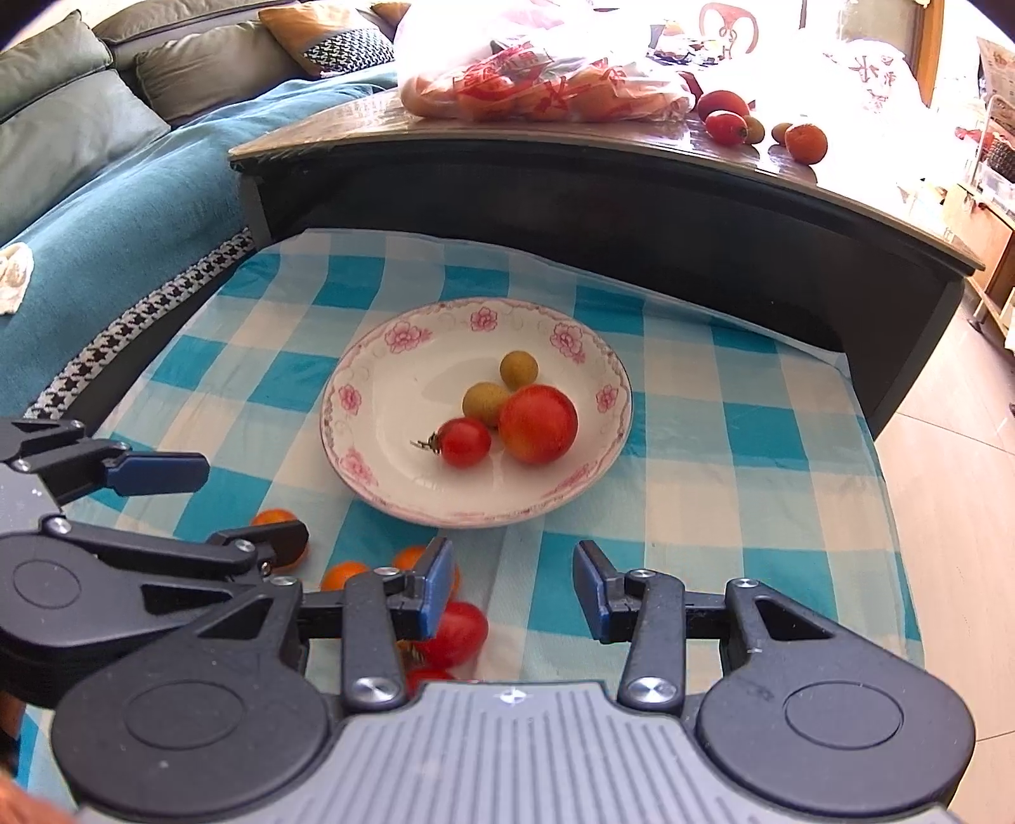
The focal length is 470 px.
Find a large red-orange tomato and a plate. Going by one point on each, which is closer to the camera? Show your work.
Large red-orange tomato: at (537, 427), depth ≈ 25.1 cm
Plate: at (399, 381), depth ≈ 31.5 cm
Depths: 25.1 < 31.5
Closer: large red-orange tomato
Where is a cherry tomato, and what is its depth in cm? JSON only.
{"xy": [463, 627], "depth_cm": 19.8}
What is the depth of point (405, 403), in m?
0.305
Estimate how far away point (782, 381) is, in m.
0.317
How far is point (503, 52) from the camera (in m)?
0.256
